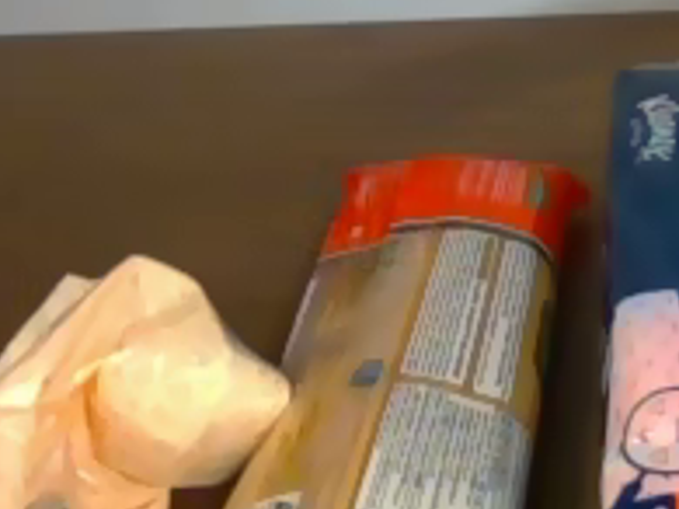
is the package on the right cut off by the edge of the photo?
yes, only part of it is in view.
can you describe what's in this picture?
a few items are lying on a dark brown surface, with a pale strip along the top edge. there's a crumpled peach-coloured thing on the left, a packet with printed panels in the middle, and part of a dark blue and pink package on the right.
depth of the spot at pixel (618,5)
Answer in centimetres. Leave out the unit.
59.3
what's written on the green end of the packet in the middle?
the end of that packet is red, not green, and its print is too blurry to read.
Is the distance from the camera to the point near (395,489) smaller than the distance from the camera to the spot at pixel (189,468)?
yes
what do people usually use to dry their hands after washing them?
a towel
